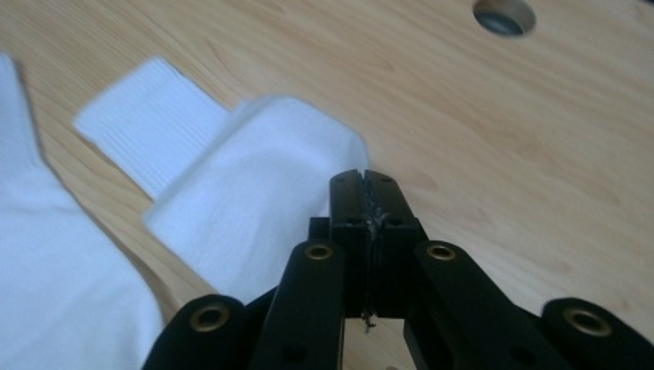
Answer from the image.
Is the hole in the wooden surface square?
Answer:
No, it is round.
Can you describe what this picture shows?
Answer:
A black gripper is held over a light wood-grain surface where white, sock-like fabric items are lying, with a round hole in the surface near the top.
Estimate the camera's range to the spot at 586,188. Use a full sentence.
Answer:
From the viewpoint of this photo, the spot at 586,188 is 20.6 cm away.
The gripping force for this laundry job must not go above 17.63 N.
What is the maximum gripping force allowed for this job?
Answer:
The maximum gripping force allowed is 17.63 N.
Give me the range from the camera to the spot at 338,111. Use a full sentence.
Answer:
The depth of the spot at 338,111 is 22.1 cm.
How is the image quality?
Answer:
The picture is somewhat soft and hazy, with pale, cool-looking light.
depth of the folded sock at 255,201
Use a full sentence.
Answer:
The depth of the folded sock at 255,201 is 18.6 cm.
